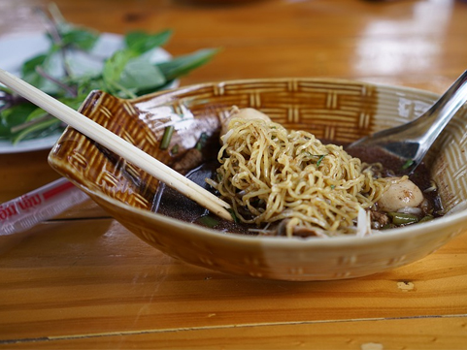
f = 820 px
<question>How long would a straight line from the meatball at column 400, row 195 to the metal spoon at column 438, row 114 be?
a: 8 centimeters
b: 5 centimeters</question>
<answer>b</answer>
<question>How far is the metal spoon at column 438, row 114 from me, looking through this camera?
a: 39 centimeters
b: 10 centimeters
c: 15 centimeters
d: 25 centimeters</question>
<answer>a</answer>
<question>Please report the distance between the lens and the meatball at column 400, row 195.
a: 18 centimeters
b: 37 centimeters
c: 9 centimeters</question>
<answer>b</answer>
